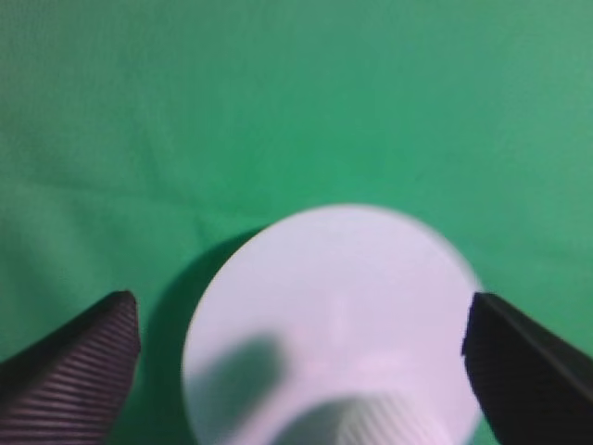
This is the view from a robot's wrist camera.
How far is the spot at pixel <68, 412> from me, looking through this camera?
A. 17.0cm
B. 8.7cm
B. 8.7cm
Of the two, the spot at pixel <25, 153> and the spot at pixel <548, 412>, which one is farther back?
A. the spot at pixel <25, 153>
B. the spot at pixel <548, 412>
A. the spot at pixel <25, 153>
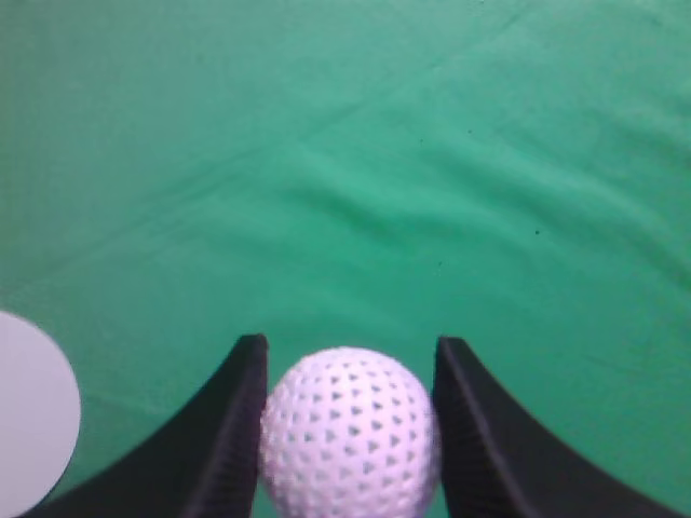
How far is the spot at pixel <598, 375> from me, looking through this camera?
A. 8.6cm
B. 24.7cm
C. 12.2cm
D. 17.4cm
B. 24.7cm
